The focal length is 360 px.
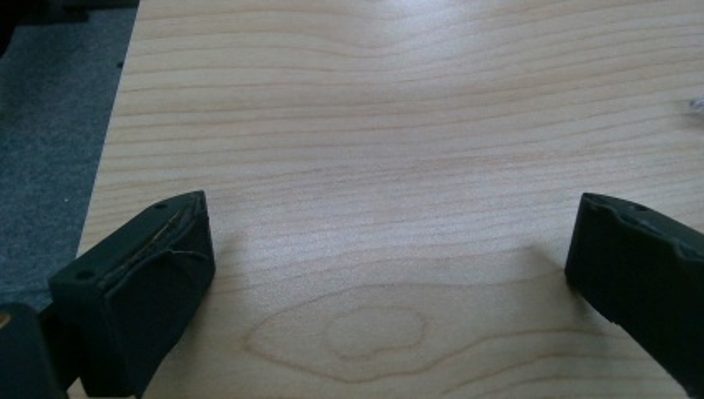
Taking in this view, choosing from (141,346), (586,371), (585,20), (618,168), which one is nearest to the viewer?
(141,346)

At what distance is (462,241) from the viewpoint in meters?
0.099

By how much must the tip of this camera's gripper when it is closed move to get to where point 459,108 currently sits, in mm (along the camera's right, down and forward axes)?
(25, -32, 6)

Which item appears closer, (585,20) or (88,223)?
(88,223)

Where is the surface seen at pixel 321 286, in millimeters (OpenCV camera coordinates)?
(-8, 23, 94)

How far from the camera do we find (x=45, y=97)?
0.964m

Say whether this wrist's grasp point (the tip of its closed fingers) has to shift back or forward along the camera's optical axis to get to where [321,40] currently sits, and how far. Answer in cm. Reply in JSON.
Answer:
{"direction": "forward", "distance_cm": 1.8}

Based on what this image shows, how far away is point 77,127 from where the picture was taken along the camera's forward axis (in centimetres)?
92.1

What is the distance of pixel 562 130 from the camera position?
4.47 inches

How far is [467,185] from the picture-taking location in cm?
10.6

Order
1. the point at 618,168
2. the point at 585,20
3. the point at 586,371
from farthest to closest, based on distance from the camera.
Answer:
the point at 585,20 → the point at 618,168 → the point at 586,371

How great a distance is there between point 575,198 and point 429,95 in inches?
2.14

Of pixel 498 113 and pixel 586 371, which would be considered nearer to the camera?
pixel 586 371

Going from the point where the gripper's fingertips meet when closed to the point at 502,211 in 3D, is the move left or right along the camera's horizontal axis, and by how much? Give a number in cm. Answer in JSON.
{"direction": "right", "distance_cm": 3.3}

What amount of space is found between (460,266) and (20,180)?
1.127 metres

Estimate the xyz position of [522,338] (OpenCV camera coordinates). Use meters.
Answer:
(0.042, 0.034, 0.089)

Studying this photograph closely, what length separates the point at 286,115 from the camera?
11.7 cm

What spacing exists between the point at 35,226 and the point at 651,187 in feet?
3.519

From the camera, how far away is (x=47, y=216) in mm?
820

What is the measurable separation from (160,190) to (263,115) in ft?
0.127

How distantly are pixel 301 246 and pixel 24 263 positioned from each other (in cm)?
98.0

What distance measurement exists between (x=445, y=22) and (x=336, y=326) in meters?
0.113

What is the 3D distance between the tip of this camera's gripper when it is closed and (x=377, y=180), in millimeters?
9

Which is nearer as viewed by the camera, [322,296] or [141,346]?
[141,346]

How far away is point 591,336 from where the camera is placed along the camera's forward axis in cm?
8.9

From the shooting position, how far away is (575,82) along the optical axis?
12.1cm

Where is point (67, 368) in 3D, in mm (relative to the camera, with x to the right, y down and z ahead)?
(-44, 26, 55)
